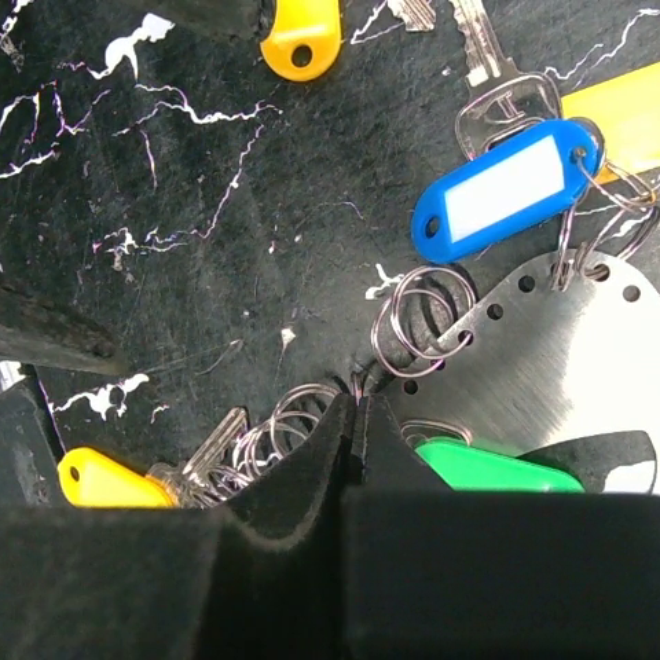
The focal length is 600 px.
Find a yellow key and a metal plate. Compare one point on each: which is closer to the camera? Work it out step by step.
Yellow key: pixel (98, 481), depth ~ 19.8 cm
Metal plate: pixel (552, 381), depth ~ 15.0 cm
Depths: 15.0 < 19.8
Closer: metal plate
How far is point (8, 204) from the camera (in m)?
0.20
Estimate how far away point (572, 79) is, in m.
0.14
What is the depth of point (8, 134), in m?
0.19
